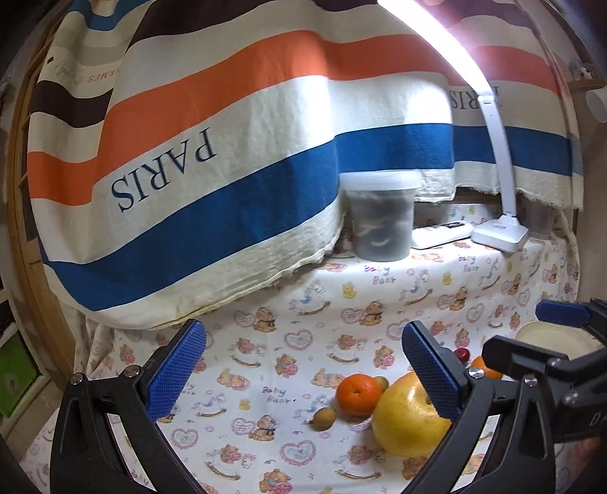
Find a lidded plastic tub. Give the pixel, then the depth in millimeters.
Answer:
(381, 216), 255 millimeters

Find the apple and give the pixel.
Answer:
[408, 420]

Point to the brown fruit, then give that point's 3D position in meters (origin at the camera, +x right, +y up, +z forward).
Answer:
(324, 418), at (0.023, -0.171, 0.198)

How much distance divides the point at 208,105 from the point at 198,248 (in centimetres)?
14.8

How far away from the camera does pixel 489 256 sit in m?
0.250

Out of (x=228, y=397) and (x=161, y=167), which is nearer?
(x=161, y=167)

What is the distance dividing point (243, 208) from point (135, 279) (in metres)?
0.148

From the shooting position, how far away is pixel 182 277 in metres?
0.220

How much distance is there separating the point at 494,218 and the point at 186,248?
1.704ft

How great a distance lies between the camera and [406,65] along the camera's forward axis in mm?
214

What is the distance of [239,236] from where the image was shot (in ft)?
0.722

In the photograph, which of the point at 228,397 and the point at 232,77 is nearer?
the point at 232,77

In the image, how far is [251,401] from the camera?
0.807 feet

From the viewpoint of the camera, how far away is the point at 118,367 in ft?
0.869

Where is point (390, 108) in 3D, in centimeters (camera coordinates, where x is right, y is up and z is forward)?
(12.2, 19.9, 25.9)

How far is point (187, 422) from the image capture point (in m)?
0.203

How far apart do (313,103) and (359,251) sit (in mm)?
183

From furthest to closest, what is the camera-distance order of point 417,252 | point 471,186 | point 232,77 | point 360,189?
point 471,186
point 417,252
point 360,189
point 232,77

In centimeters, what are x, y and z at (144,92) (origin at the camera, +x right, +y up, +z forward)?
(-15.8, 16.1, 15.1)

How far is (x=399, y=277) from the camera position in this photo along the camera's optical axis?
25.7 cm

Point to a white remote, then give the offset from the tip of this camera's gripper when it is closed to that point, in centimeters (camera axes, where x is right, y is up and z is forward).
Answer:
(442,234), offset (20.6, 6.3, 16.7)
